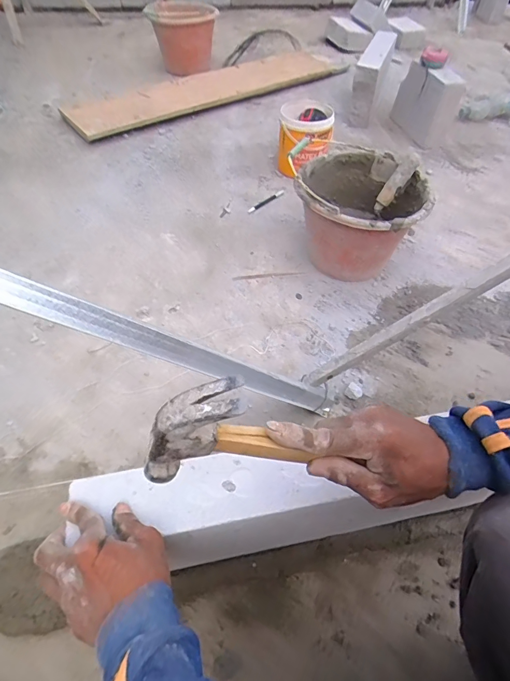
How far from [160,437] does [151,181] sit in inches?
43.85

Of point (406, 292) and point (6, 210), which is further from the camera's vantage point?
point (6, 210)

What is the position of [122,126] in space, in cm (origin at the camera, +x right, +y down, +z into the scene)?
(-45.7, -73.5, 136.3)

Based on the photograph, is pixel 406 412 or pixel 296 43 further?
pixel 296 43

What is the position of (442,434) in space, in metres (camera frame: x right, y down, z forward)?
(0.155, 0.077, 0.327)

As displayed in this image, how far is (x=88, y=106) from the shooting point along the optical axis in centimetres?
140.4

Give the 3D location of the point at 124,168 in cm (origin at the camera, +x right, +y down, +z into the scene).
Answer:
(-40.9, -53.9, 124.1)

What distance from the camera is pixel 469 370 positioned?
794mm

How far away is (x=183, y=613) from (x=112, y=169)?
1.20 meters

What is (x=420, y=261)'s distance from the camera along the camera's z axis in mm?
1009

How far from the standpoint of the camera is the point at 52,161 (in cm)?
125.5

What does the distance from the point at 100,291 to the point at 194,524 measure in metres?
0.64

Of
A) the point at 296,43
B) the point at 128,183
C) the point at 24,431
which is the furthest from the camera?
the point at 296,43

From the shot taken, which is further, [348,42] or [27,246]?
[348,42]

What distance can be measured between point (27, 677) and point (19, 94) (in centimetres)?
190.8

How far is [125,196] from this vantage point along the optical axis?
1.15m

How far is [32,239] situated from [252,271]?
57.1 cm

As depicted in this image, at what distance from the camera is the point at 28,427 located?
69.4 cm

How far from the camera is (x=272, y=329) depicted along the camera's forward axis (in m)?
0.84

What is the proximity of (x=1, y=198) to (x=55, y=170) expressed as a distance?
18.7 centimetres

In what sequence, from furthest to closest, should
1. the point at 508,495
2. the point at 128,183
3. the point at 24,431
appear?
1. the point at 128,183
2. the point at 24,431
3. the point at 508,495

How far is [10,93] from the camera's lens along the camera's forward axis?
1.58 m

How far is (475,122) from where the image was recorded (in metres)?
1.56
